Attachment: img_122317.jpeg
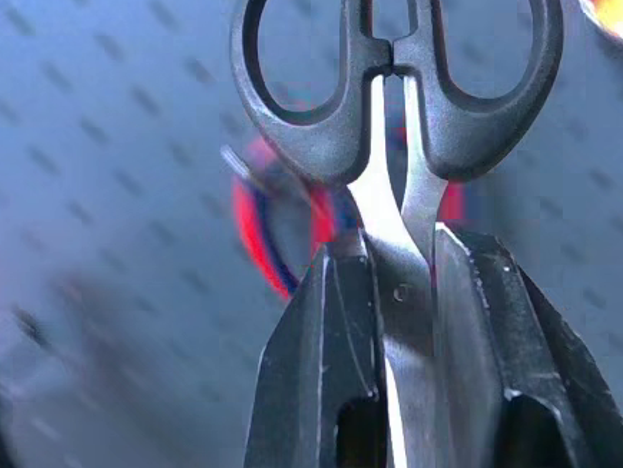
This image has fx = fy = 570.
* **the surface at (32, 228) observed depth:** 24.3 centimeters
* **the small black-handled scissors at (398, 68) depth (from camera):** 9.8 centimeters
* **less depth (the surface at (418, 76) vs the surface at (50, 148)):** The surface at (418, 76)
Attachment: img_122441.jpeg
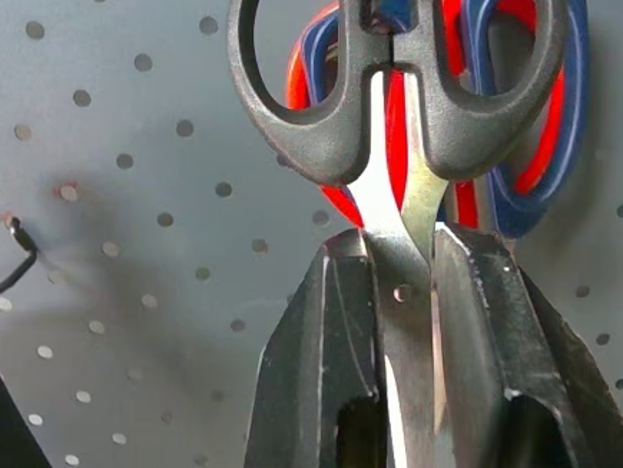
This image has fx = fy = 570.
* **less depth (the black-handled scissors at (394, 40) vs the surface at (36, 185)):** The black-handled scissors at (394, 40)
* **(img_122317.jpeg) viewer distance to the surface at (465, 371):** 7.6 centimeters
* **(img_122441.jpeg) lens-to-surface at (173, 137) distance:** 20.5 centimeters
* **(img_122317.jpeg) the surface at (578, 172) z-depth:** 22.7 centimeters
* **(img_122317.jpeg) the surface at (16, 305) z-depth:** 25.3 centimeters
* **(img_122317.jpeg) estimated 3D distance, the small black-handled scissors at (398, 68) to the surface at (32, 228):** 19.7 centimeters
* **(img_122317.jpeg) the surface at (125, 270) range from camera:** 24.7 centimeters
